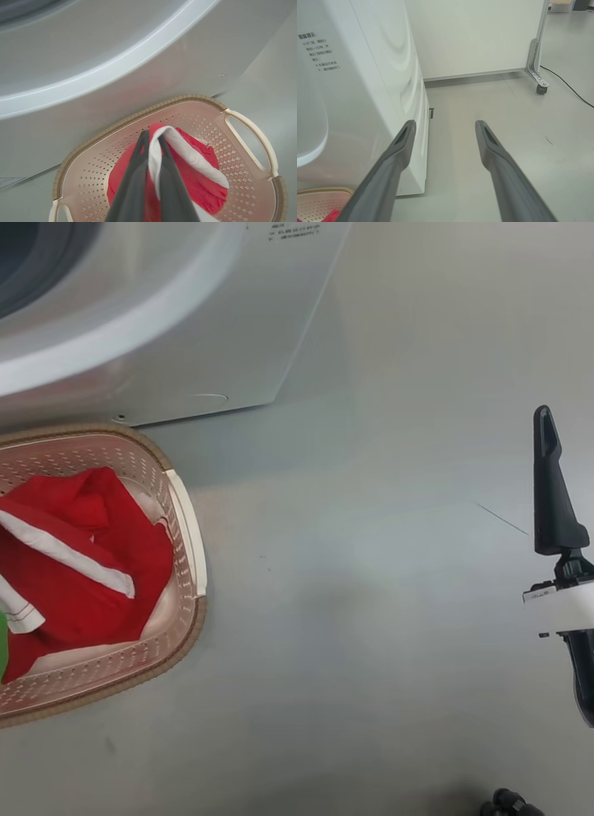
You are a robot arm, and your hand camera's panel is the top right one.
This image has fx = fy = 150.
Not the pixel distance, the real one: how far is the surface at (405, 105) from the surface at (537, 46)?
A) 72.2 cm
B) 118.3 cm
A) 72.2 cm
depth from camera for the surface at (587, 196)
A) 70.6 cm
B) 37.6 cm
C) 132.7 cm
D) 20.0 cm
B) 37.6 cm
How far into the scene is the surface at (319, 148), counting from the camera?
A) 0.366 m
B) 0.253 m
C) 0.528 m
B) 0.253 m
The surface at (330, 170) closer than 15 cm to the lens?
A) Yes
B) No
B) No
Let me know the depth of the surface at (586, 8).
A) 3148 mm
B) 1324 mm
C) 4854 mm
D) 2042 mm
D) 2042 mm
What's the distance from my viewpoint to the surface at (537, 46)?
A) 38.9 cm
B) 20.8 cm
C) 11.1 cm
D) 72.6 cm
D) 72.6 cm
